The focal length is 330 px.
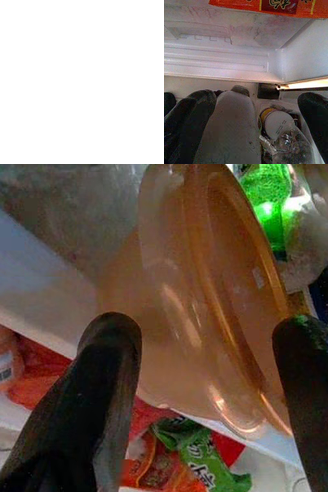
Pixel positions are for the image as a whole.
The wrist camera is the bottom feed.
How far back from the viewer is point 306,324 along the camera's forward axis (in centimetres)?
9.1

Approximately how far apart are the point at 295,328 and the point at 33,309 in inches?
3.56

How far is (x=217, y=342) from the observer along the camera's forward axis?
10.5 cm

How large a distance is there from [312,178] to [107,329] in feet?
1.100

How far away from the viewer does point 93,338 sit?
0.085 m

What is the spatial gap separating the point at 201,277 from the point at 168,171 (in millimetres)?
49

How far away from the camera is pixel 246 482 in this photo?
42.3 cm

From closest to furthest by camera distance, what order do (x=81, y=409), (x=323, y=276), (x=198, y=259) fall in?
(x=81, y=409) < (x=198, y=259) < (x=323, y=276)

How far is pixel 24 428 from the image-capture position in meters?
0.064

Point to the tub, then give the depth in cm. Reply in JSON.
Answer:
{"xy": [205, 299], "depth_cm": 10.2}

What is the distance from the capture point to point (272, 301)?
0.185m

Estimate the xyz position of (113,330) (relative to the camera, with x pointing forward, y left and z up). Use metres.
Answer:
(0.090, 0.013, 0.000)

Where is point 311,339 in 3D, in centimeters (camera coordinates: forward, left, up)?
(8.2, -3.7, -0.3)

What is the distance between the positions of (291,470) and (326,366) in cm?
43.0

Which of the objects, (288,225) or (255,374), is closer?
(255,374)

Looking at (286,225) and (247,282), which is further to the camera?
(286,225)

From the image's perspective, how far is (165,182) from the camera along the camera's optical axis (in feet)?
0.396

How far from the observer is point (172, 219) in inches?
4.40
